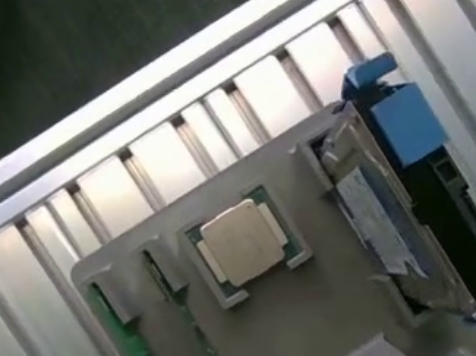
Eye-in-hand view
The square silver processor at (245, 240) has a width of 4.8 centimetres.
